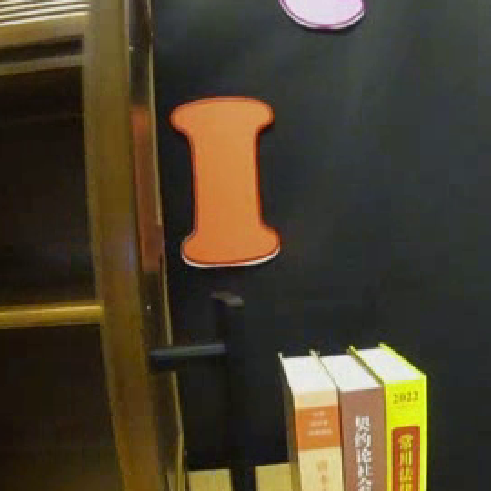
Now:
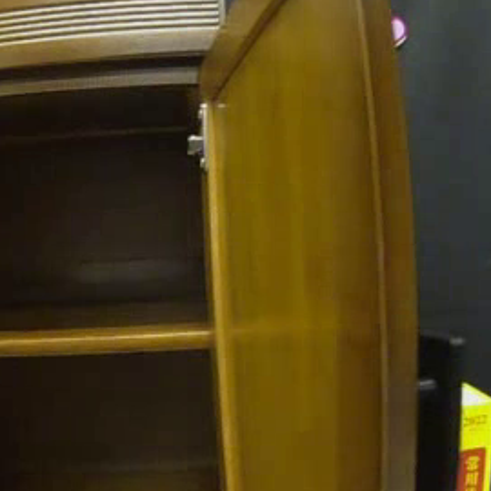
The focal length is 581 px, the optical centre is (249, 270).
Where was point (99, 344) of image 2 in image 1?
[14, 322]
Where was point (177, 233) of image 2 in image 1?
hidden
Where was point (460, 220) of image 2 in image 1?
[424, 197]
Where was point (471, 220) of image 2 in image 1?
[436, 197]
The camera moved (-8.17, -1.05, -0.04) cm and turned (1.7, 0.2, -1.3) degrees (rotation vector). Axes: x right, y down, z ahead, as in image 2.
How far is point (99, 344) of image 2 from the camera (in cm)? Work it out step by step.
In image 1: (14, 322)
Lens distortion: too large to triangulate
Depth by eye: about 47.6 cm
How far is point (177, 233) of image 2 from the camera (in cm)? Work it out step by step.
In image 1: hidden, so can't triangulate
Depth by eye: about 83.8 cm
